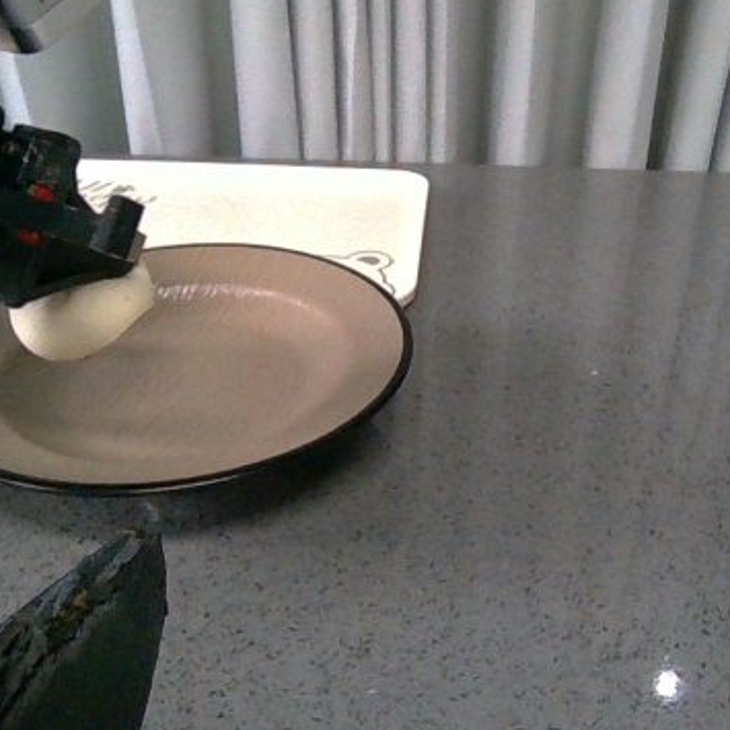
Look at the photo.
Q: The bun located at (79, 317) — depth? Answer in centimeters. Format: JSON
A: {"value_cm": 35.2}
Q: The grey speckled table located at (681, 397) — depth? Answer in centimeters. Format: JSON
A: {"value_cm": 44.4}
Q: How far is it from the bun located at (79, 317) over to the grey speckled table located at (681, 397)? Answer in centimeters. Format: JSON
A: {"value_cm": 30.6}
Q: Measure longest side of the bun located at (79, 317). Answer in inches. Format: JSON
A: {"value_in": 2.3}
